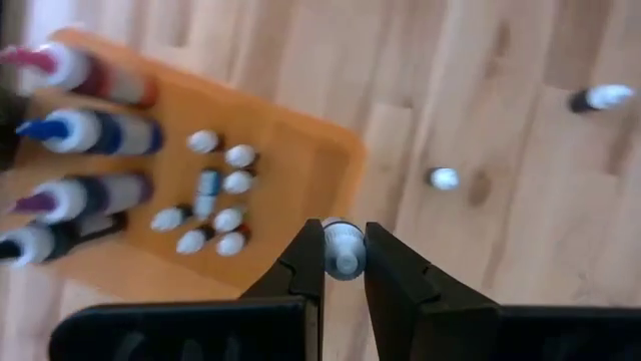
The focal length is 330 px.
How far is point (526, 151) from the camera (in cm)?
28.5
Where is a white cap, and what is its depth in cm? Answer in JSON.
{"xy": [241, 154], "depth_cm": 25.8}
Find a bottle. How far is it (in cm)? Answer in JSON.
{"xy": [76, 130], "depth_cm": 21.3}
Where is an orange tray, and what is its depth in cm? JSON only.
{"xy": [312, 151], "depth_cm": 29.6}
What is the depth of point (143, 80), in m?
0.280
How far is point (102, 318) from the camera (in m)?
0.034
